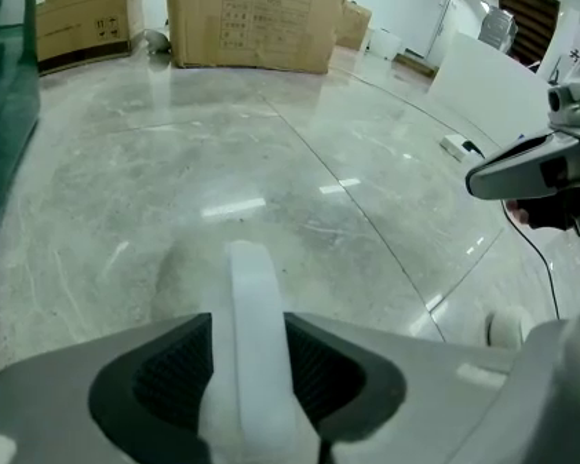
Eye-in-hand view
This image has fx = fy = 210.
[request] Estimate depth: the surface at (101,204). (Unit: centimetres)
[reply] 16.7 cm
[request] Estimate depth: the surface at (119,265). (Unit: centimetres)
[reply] 14.4 cm
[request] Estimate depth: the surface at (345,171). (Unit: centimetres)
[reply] 31.3 cm
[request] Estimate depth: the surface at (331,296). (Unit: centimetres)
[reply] 19.0 cm
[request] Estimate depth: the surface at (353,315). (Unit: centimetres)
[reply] 18.5 cm
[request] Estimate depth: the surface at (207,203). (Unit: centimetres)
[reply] 21.0 cm
